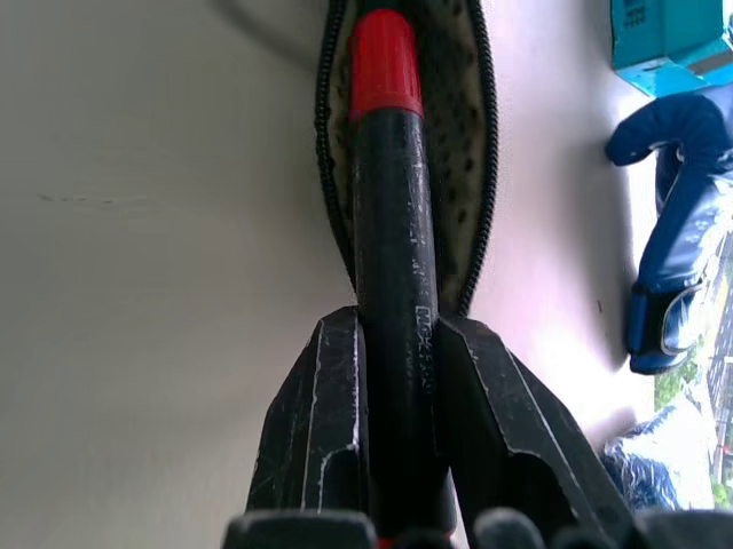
**Depth to the red marker at pixel (387, 217), please. A rough figure will do.**
10 cm

**Less than 20 cm from the camera: is that where the spot at pixel (416, 160) is? True or false?**
true

**Estimate the distance that separates the red marker at pixel (387, 217) and the spot at pixel (450, 233). A rough figure will do.**
3 cm

**Give the depth of the spot at pixel (399, 317) relative to the camera. A rough figure will do.**
9 cm

**Depth reading at the spot at pixel (450, 233)? A rough figure will do.**
12 cm

**Depth comparison between the spot at pixel (322, 418) and the spot at pixel (380, 93): which is farther?**
the spot at pixel (380, 93)

